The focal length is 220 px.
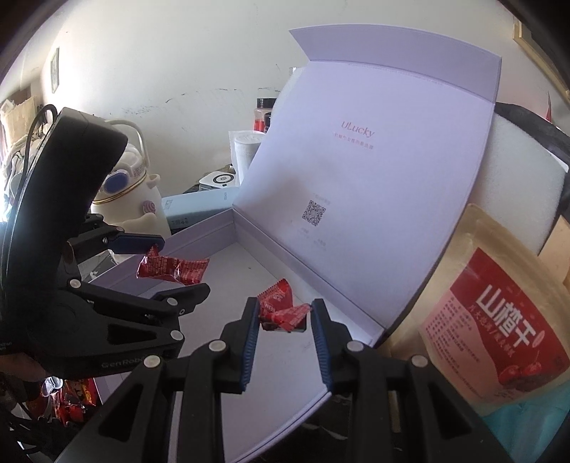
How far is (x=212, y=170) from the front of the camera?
0.556m

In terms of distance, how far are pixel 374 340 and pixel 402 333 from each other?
1.02 inches

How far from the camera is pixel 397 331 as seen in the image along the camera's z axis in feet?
0.466

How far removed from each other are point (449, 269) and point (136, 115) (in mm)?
883

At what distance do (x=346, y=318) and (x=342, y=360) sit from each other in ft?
0.408

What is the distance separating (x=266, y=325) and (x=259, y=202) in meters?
0.161

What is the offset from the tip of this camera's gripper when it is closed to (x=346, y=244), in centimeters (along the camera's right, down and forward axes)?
(5.2, -3.8, 5.0)

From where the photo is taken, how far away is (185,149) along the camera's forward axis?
547 mm

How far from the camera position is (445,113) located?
12.0cm

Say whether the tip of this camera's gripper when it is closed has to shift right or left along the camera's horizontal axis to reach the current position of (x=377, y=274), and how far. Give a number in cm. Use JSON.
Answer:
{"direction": "right", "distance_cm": 7.4}

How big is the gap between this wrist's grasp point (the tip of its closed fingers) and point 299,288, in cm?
10.0

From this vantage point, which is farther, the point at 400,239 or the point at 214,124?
the point at 214,124

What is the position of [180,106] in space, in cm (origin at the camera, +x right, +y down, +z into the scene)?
(-28.3, -38.4, 46.2)

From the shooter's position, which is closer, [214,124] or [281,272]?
[281,272]

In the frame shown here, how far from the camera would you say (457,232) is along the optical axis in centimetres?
8.5

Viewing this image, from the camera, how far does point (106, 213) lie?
0.592 ft

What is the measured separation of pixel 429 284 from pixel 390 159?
10.4 centimetres

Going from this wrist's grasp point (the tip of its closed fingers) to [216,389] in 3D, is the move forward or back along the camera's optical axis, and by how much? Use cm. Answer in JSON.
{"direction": "back", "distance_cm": 7.2}

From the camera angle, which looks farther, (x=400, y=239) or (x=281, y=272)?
(x=281, y=272)

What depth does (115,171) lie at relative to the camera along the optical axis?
0.530 feet

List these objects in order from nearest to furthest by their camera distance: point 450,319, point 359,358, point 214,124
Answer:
1. point 359,358
2. point 450,319
3. point 214,124

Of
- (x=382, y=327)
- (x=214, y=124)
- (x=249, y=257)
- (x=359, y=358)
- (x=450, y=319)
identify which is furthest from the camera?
(x=214, y=124)

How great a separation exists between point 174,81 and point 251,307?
634 mm

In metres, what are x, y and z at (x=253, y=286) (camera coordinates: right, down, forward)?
(-0.035, 0.046, 0.250)

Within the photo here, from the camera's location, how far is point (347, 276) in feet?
0.585

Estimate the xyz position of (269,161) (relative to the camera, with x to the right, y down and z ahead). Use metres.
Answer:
(-0.016, -0.095, 0.233)

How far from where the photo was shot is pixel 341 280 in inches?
7.16
